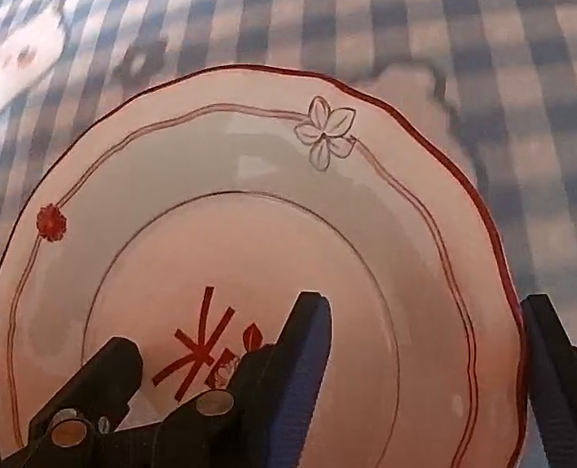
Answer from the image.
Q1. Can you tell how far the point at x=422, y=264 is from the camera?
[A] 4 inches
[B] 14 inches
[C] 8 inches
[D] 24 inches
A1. [A]

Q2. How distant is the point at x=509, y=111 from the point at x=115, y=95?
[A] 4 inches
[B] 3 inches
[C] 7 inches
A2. [C]

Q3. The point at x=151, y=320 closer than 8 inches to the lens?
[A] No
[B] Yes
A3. [B]

